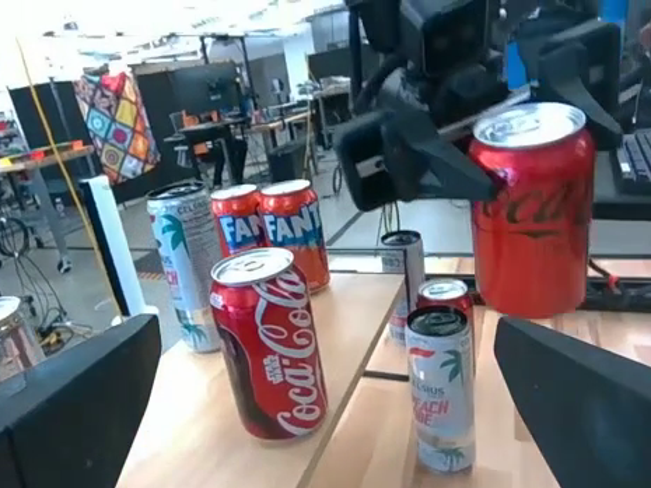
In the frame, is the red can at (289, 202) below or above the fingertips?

above

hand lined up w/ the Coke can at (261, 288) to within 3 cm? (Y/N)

N

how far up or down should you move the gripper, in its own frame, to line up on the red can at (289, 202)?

down: 2.1 in

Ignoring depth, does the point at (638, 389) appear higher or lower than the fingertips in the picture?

lower

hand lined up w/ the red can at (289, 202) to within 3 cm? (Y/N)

N

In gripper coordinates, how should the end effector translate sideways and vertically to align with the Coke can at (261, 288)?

left: 1.0 in, down: 2.1 in

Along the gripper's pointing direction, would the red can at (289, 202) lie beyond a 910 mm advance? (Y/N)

N

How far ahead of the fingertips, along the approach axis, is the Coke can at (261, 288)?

around 5.8 in

